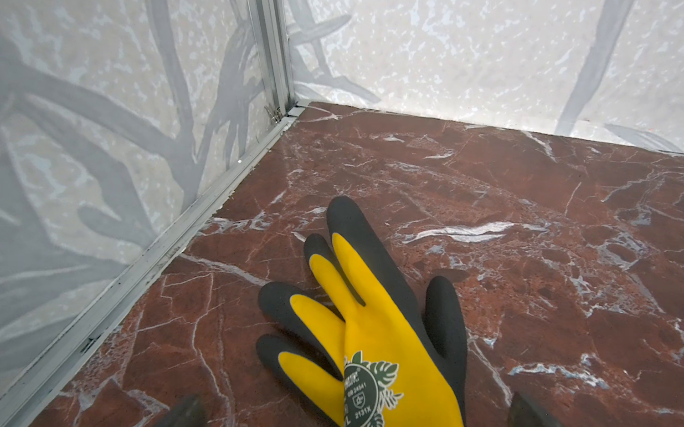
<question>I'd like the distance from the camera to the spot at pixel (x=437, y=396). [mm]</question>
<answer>About 129 mm</answer>
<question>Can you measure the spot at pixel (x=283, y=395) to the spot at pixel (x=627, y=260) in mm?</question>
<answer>About 270 mm</answer>
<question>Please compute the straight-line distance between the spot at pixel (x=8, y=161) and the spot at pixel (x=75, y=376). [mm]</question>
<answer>About 140 mm</answer>
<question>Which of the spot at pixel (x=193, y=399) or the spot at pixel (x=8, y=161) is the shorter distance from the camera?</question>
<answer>The spot at pixel (x=193, y=399)</answer>
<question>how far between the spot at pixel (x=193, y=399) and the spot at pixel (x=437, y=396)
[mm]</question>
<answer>About 98 mm</answer>
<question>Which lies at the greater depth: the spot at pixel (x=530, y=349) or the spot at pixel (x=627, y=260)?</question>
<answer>The spot at pixel (x=627, y=260)</answer>
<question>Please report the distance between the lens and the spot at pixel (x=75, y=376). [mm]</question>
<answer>About 183 mm</answer>
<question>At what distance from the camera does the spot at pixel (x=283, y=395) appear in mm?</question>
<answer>About 169 mm</answer>
